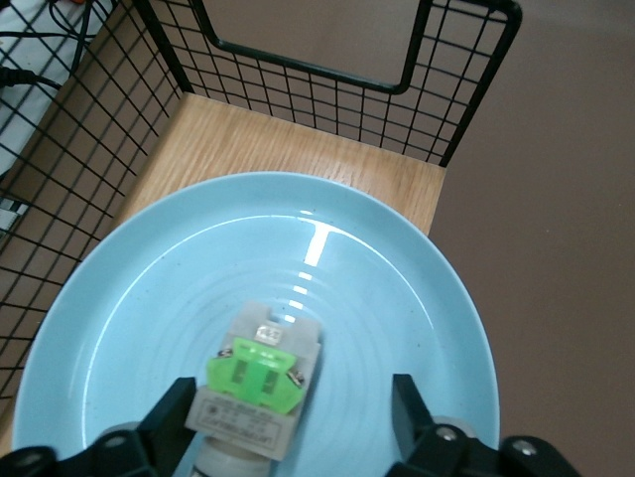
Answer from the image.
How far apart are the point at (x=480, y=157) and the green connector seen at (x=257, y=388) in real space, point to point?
13.3 inches
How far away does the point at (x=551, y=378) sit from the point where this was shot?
12.6 inches
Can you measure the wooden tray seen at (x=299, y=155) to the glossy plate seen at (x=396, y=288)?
3.4 inches
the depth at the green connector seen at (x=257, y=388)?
5.6 inches
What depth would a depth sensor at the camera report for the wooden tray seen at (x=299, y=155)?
8.0 inches
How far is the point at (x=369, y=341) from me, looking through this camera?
6.8 inches
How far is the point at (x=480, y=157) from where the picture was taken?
15.3 inches
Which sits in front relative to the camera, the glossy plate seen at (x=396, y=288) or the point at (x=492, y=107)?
the glossy plate seen at (x=396, y=288)
